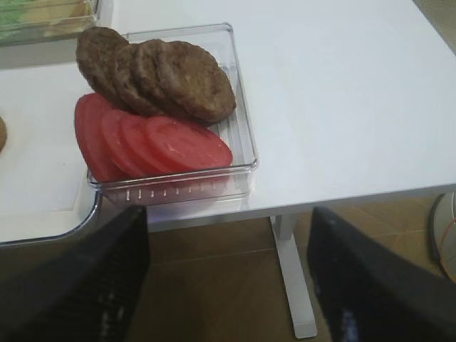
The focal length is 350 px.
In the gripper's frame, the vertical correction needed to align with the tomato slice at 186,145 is 1.2 inches down.
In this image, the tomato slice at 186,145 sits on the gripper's left.
